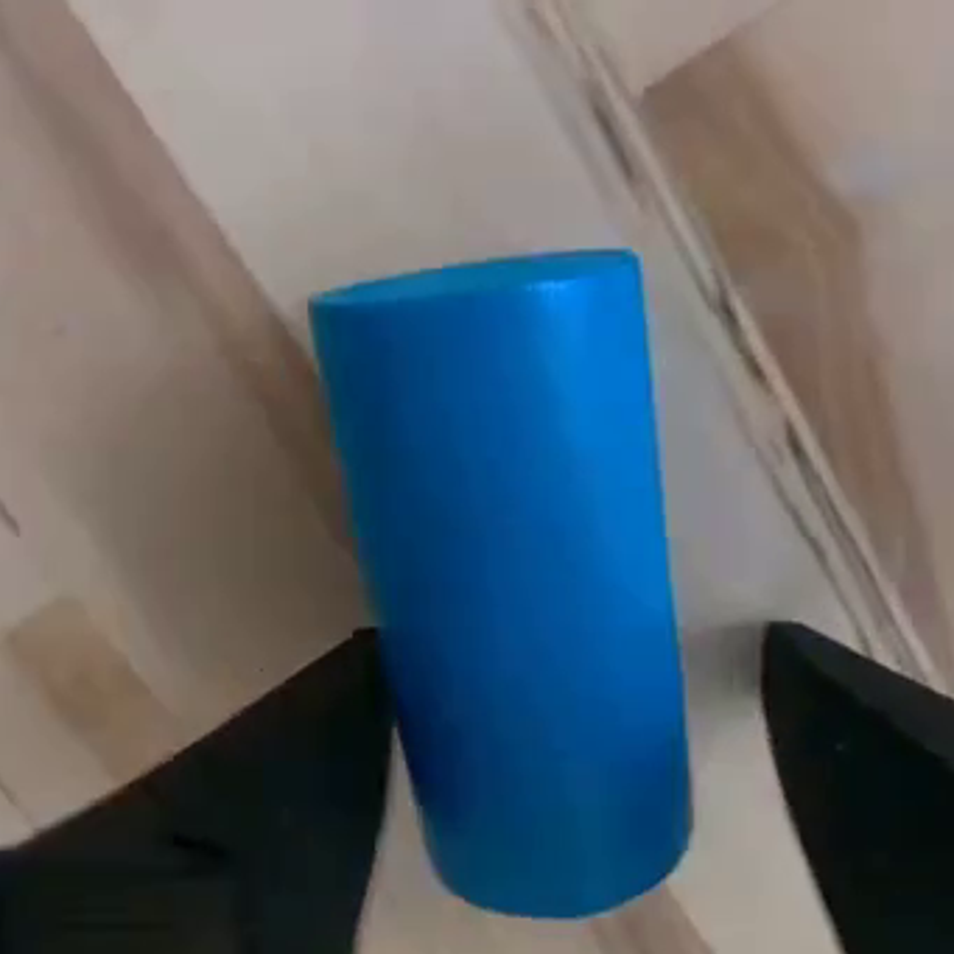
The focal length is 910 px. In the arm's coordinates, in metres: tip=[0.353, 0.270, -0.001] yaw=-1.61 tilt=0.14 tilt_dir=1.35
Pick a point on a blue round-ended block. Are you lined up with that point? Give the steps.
Blue round-ended block: pixel (516, 560)
Spot straight below the gripper: (592, 659)
Offset right in the picture ≈ -0.006 m
Offset up in the picture ≈ 0.023 m
Picture right, in the arm's axes = (cos(yaw), sin(yaw)) = (cos(-1.61), sin(-1.61)) = (-0.039, -0.999)
Picture up, in the arm's axes = (-sin(yaw), cos(yaw)) = (0.999, -0.039)
Move = offset right · picture right + offset up · picture up = -0.006 · (-0.039, -0.999) + 0.023 · (0.999, -0.039) = (0.023, 0.005) m
Goal = tip + move = (0.353, 0.270) + (0.023, 0.005) = (0.376, 0.275) m
Length of the move = √(0.023² + 0.005²) = 0.024 m
Lined up (within 0.02 m)? 0.024 ≥ 0.02, so no
